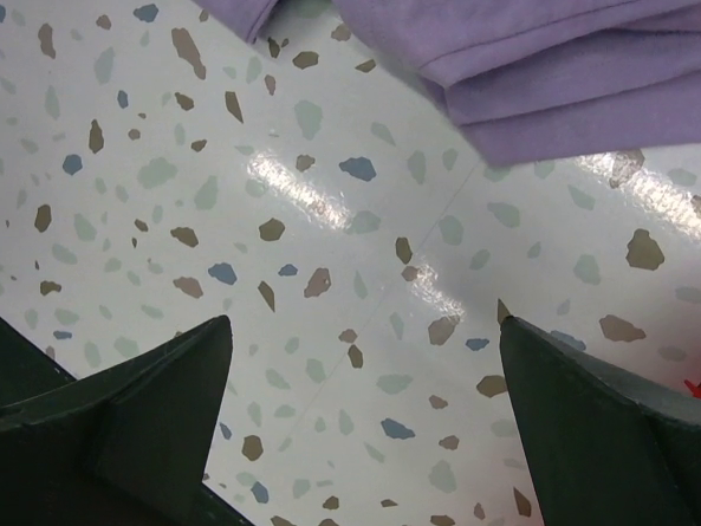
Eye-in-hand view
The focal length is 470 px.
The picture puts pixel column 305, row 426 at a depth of 279 millimetres.
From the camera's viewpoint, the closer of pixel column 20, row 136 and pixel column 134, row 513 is pixel column 134, row 513.
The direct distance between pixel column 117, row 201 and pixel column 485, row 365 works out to 237 millimetres.
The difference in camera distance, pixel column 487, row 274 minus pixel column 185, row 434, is 118 millimetres.
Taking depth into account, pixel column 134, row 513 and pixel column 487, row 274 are 183 millimetres apart.
